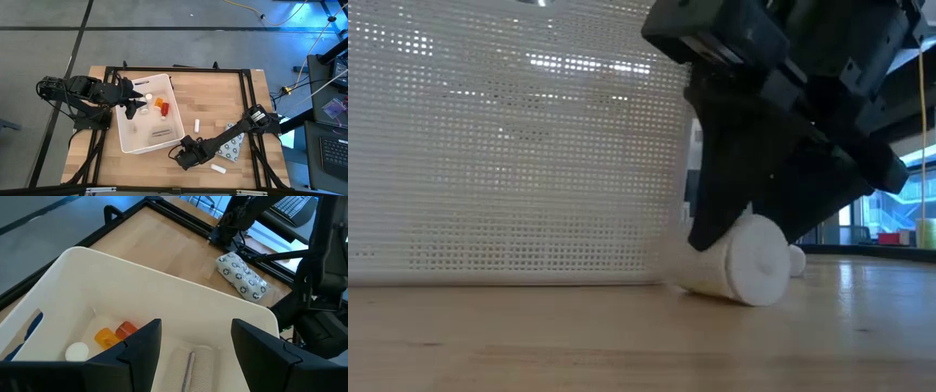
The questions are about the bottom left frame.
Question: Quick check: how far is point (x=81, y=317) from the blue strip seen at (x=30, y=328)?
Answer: Approximately 5.4in

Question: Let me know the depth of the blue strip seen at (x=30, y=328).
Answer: Approximately 9.0in

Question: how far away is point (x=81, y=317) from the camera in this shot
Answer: Approximately 14.3in

